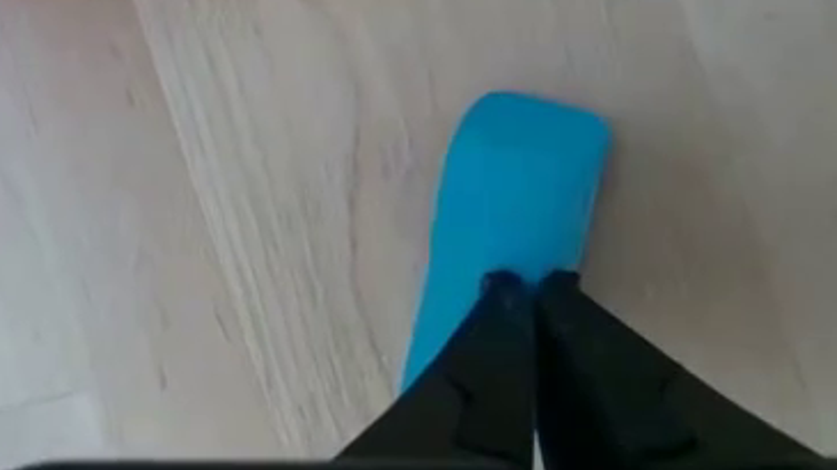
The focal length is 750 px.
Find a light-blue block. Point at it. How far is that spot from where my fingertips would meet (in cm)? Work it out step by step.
Where the fingertips would meet: at (522, 302), depth ≈ 11.0 cm
Light-blue block: at (530, 143), depth ≈ 9.3 cm
Ahead = object depth - fingertip depth = 9.3 - 11.0 = -1.7 cm
Right of the fingertips ≈ 0.0 cm
Down from the fingertips ≈ -2.3 cm
Distance = √(ahead² + right² + down²) = √((-1.7)² + 0.0² + (-2.3)²) = 2.9 cm
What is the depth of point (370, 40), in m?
0.101
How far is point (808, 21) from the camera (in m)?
0.080
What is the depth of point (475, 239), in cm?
9.7
